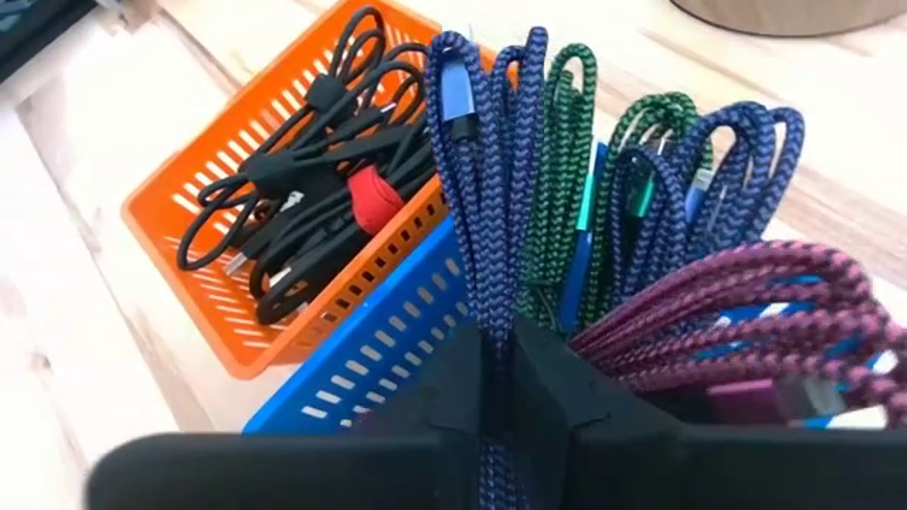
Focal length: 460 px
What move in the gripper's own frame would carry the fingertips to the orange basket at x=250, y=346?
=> left: 84 mm, down: 34 mm and forward: 50 mm
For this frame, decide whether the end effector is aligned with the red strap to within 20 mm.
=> no
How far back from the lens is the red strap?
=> around 180 mm
